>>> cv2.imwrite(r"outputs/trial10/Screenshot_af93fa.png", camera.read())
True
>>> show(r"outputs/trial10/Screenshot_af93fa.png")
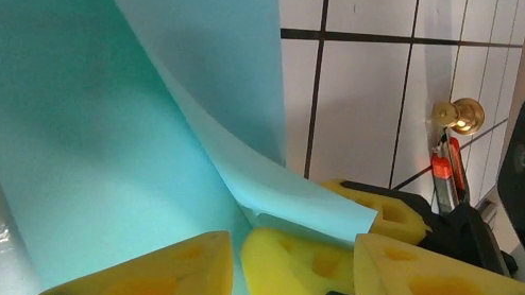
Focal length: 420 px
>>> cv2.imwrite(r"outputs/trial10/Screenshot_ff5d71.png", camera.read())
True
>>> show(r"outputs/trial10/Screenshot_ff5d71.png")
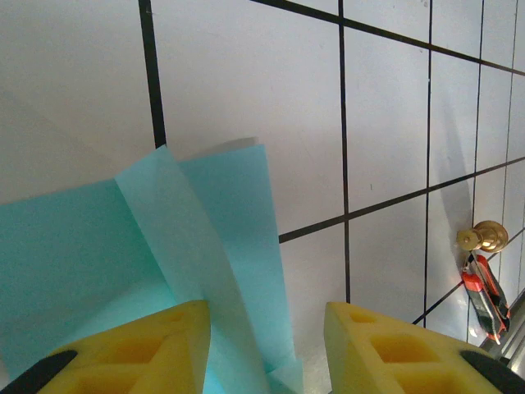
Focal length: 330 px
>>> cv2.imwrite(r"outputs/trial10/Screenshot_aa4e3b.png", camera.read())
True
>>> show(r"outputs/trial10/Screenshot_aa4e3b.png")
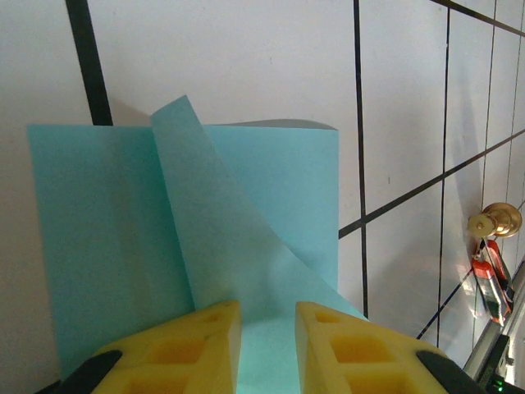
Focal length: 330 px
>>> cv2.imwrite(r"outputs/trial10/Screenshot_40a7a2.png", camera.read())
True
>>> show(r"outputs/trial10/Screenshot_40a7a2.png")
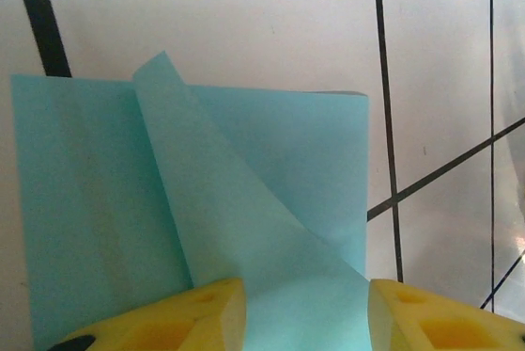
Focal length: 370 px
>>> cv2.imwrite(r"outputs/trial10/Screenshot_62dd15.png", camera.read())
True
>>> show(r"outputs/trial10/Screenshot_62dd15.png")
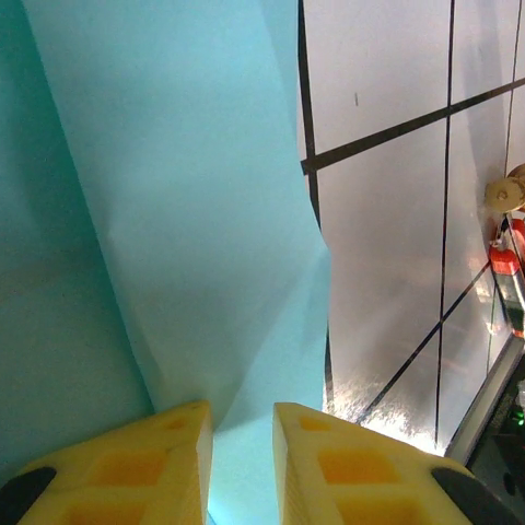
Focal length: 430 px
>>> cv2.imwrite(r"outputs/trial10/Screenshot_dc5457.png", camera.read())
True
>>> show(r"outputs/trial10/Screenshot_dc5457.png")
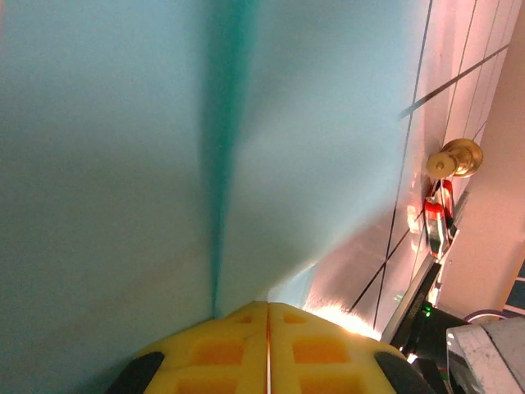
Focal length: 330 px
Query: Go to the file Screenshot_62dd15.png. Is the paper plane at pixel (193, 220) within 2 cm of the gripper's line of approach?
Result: No.
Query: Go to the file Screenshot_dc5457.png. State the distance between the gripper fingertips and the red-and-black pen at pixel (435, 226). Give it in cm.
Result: 23.8
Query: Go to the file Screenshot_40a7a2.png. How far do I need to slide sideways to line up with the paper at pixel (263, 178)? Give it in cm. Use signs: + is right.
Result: -1.1
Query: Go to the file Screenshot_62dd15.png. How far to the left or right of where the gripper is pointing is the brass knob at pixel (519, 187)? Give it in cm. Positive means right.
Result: 14.6
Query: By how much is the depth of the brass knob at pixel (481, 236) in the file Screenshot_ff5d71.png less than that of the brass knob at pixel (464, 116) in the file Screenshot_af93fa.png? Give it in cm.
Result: 4.4
